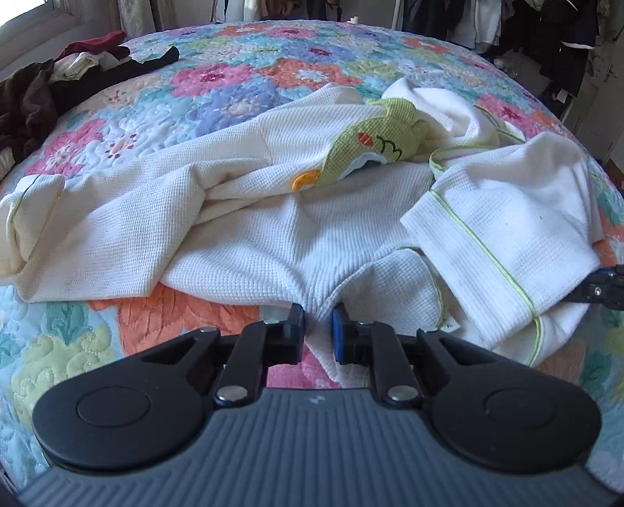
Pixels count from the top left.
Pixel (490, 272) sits 15.5cm from the camera.
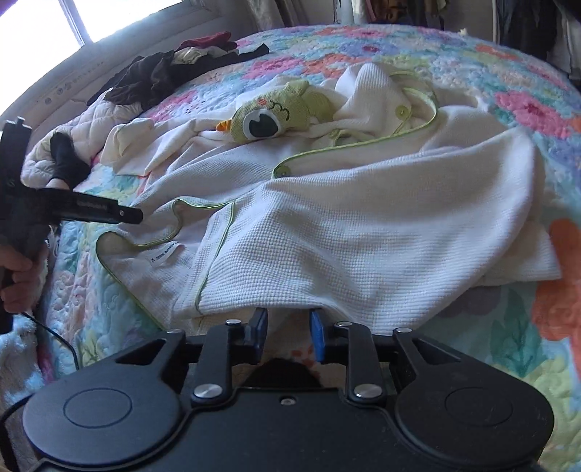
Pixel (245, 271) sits 15.8cm from the camera.
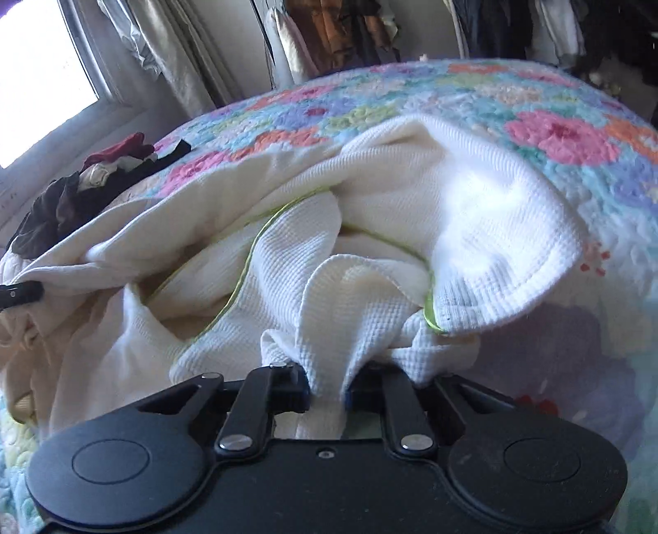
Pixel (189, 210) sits 18.7cm from the camera.
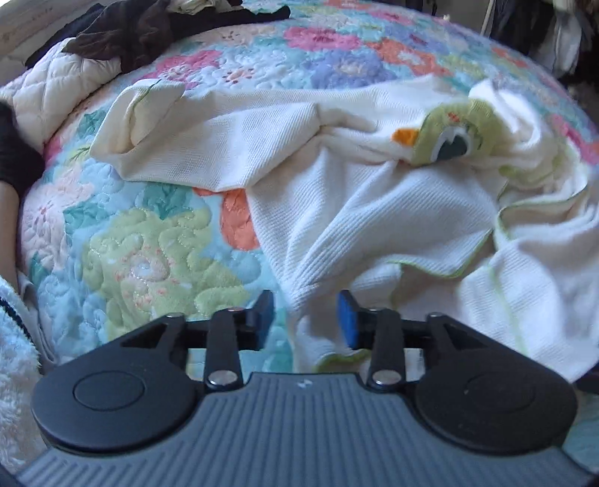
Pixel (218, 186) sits 24.1cm from the camera.
